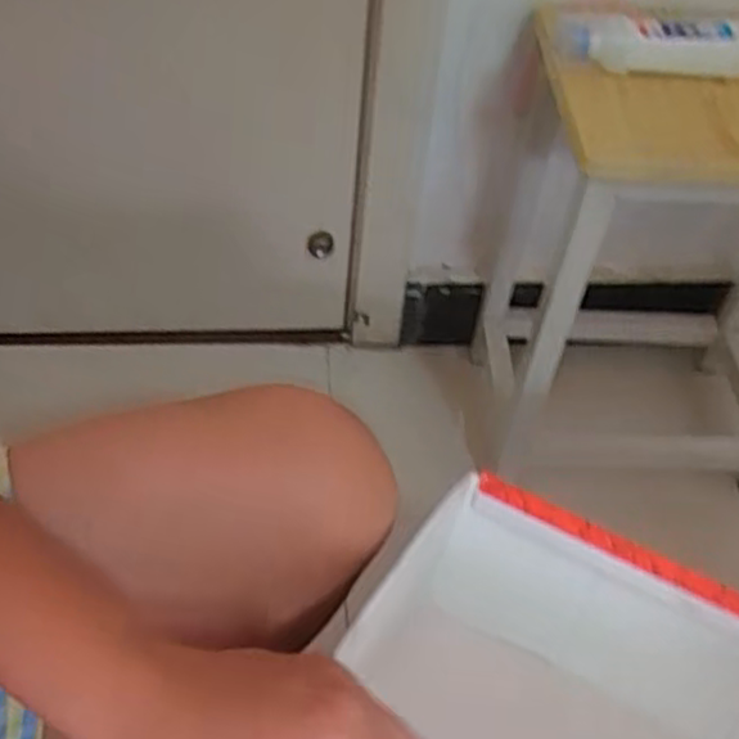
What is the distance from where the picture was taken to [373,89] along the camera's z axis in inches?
34.22

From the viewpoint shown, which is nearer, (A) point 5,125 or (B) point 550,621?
(B) point 550,621

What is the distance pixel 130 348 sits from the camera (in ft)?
3.55

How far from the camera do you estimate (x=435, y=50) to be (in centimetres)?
85.2

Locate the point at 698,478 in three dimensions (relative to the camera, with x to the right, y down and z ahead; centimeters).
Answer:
(37.7, 12.6, 101.7)

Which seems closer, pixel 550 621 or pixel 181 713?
pixel 181 713

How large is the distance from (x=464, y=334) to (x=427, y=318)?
51mm

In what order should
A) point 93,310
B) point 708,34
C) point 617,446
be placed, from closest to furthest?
point 708,34 < point 617,446 < point 93,310

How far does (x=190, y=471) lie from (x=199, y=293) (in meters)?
0.66

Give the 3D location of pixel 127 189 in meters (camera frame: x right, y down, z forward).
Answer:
(-0.241, -0.178, 0.861)

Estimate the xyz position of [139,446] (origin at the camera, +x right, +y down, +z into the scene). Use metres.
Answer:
(-0.114, 0.038, 0.424)

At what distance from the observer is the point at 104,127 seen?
0.81 m

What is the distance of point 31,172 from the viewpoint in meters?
0.86

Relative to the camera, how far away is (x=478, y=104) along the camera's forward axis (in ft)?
2.77

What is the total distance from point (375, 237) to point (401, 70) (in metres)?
0.21

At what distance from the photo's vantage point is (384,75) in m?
0.86

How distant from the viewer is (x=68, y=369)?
109.1cm

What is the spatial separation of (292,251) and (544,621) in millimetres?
588

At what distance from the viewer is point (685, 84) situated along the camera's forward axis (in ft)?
2.33

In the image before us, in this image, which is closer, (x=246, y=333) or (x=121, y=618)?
(x=121, y=618)

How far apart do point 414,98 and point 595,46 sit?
0.21 m

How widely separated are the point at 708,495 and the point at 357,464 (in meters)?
0.70

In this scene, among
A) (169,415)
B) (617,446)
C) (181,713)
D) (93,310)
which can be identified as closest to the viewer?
(181,713)
